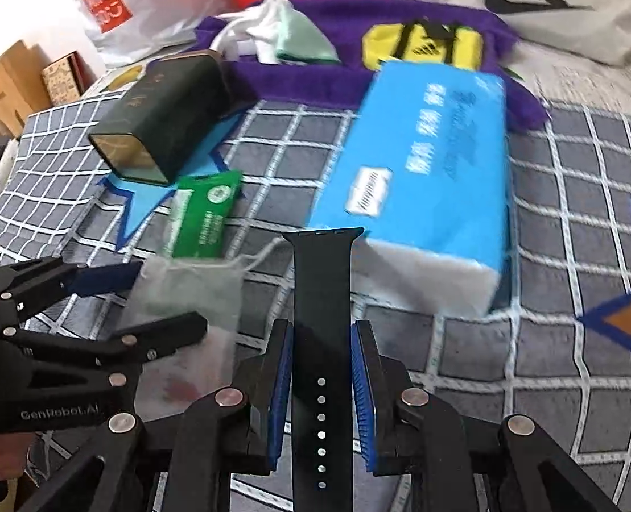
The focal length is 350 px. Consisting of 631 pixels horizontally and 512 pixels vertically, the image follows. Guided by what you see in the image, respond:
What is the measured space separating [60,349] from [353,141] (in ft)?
0.57

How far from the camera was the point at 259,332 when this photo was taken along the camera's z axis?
0.19 m

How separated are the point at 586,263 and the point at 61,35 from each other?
1.10m

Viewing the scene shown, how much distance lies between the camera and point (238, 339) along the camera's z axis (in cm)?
18.8

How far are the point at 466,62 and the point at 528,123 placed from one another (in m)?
0.07

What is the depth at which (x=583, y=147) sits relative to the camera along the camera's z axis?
0.21m

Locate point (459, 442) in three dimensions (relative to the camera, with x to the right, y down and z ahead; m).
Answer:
(0.031, 0.041, 0.063)

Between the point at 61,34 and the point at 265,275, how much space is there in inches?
37.16

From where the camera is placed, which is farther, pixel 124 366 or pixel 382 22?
pixel 382 22

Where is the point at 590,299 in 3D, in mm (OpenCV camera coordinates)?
(156, 27, 153)

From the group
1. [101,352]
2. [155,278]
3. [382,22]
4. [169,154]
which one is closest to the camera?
[101,352]

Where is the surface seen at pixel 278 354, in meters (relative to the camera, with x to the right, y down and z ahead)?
(-0.011, 0.029, 0.100)

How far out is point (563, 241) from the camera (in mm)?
179

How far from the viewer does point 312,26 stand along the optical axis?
0.28 metres

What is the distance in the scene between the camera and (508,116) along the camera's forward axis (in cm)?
22.7

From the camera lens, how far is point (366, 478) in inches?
5.44

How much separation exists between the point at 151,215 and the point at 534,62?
1.360 feet

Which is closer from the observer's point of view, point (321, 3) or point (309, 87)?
point (309, 87)

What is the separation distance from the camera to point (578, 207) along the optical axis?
0.19 metres

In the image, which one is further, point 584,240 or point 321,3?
point 321,3

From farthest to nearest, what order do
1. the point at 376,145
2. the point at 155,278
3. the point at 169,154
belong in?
the point at 169,154 > the point at 155,278 > the point at 376,145

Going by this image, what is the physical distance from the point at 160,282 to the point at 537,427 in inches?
8.50

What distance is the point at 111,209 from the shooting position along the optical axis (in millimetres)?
273
